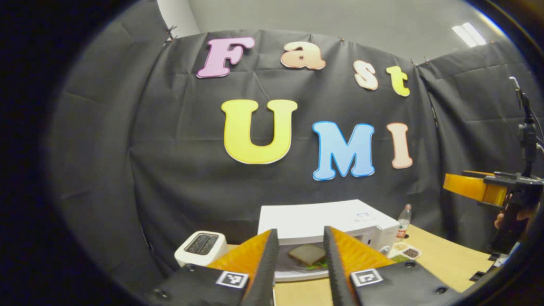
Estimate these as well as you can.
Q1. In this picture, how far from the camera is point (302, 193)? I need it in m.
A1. 0.766 metres

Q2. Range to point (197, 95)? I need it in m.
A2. 0.744 metres

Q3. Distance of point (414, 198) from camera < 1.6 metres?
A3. yep

